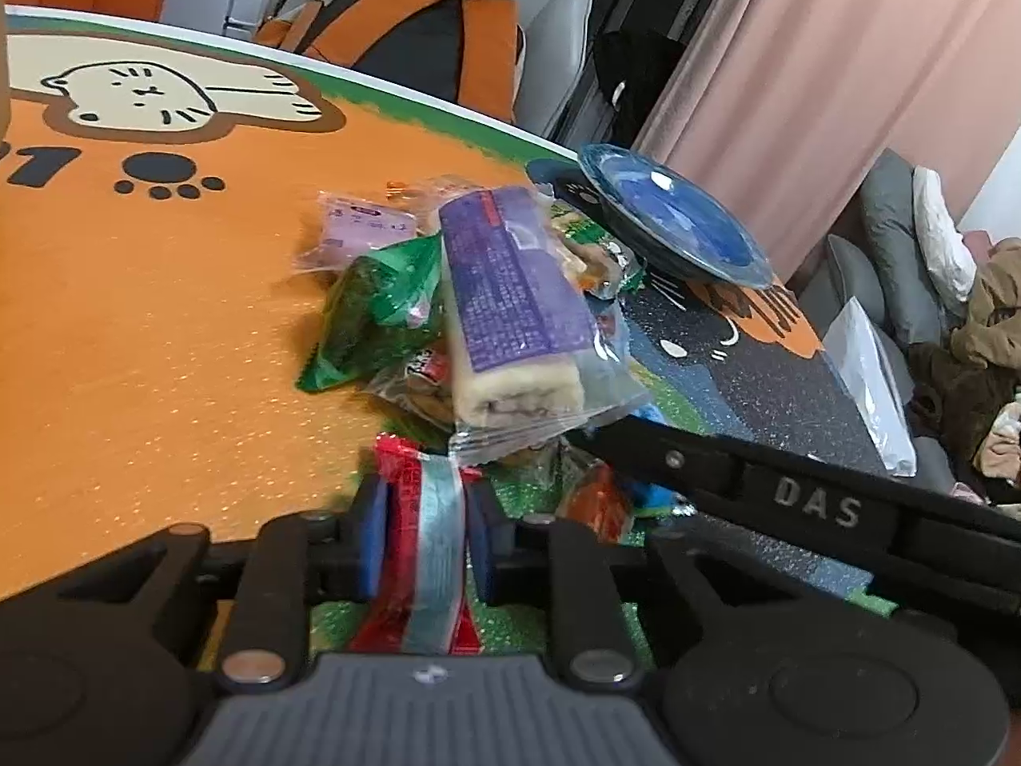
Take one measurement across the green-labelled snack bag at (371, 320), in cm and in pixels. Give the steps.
Physical size ≈ 3.4 cm
Edges: (353, 262), (386, 365)
Size in pixels = √((386 − 353)² + (365 − 262)²) = 108 px
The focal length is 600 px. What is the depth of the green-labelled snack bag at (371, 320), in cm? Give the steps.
Distance = focal length × physical size / size in pixels = 600 × 3.4 / 108 = 18.9 cm
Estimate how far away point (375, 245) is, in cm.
21.9
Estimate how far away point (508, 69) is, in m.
0.656
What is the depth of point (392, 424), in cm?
19.2
